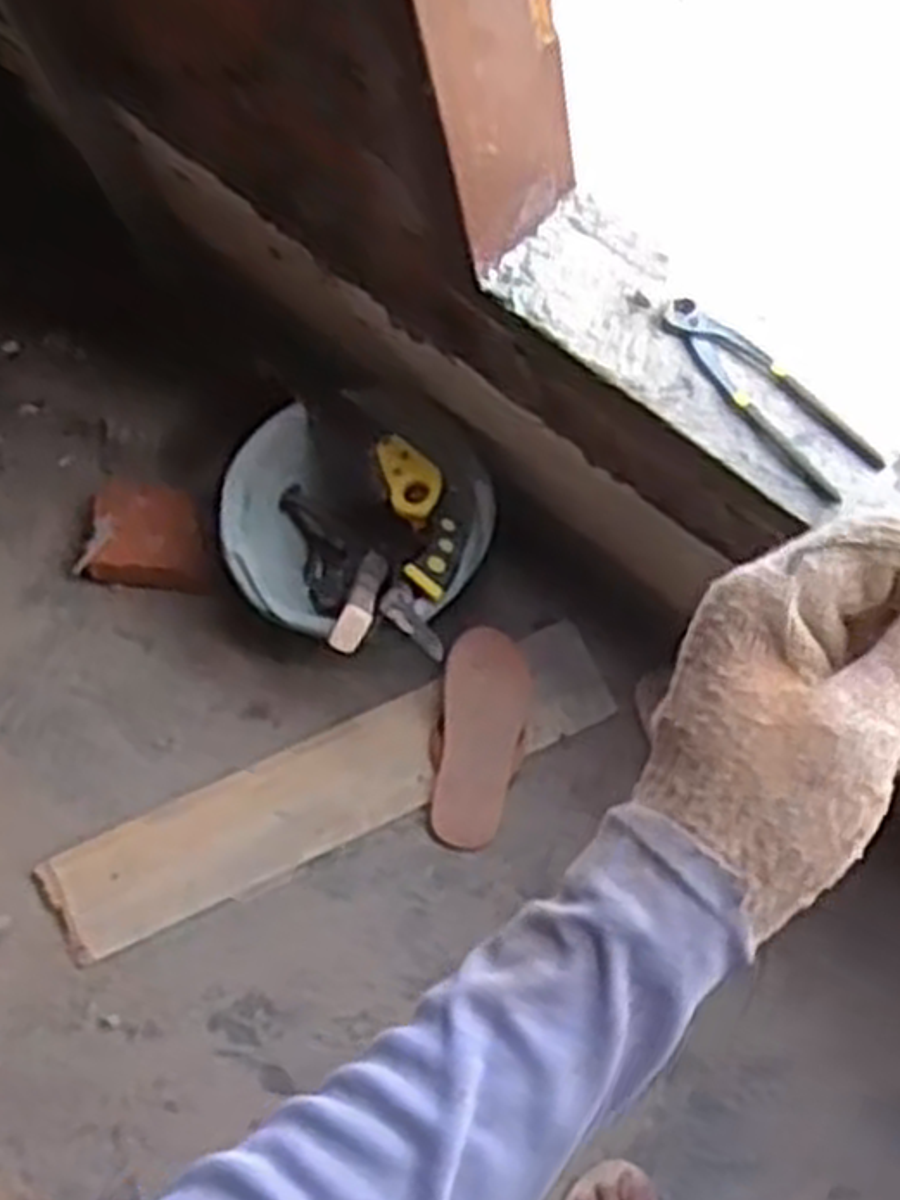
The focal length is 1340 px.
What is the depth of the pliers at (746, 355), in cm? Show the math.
Edges: (684, 297), (874, 473)
Physical span parallel to the image plane ≈ 20.1 cm
Apparent span = √((874 - 684)² + (473 - 297)²) = 259 px
Distance = focal length × physical span / apparent span = 1340 × 20.1 / 259 = 104.0 cm
